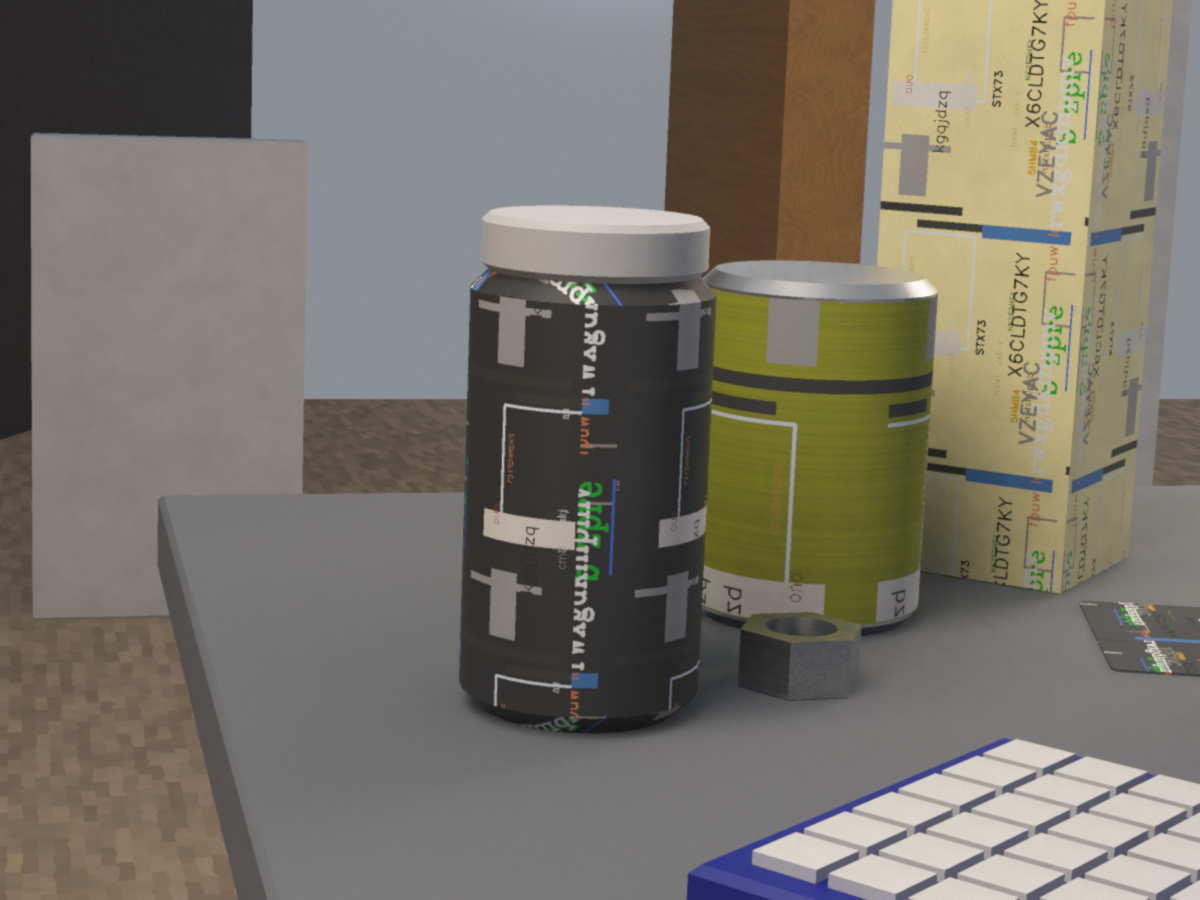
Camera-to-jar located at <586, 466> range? 612 mm
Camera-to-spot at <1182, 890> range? 484 mm
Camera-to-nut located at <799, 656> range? 666 mm
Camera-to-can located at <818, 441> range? 722 mm
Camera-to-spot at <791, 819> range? 569 mm
